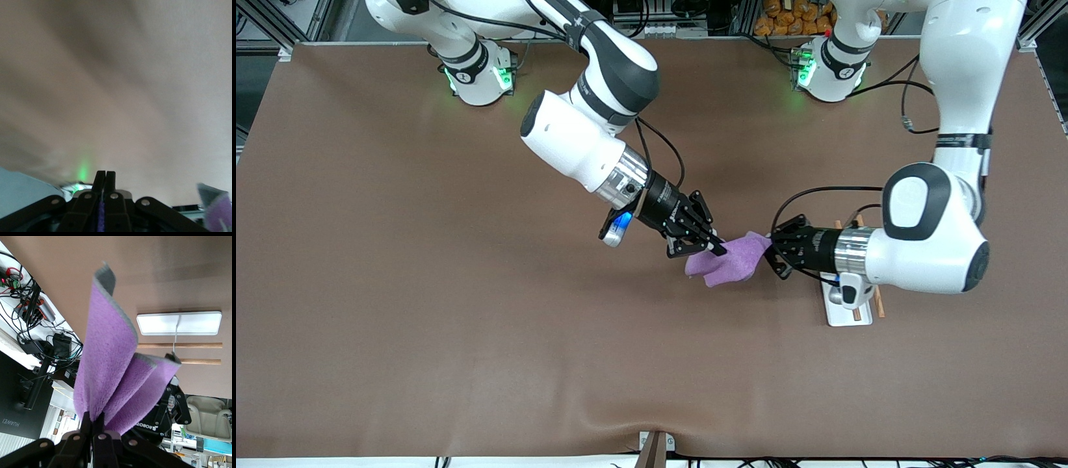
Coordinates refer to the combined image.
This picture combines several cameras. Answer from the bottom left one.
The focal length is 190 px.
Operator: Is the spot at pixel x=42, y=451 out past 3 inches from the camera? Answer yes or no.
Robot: yes
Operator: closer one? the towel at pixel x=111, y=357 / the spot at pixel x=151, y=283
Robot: the towel at pixel x=111, y=357
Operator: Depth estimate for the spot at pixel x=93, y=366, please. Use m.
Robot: 0.153 meters
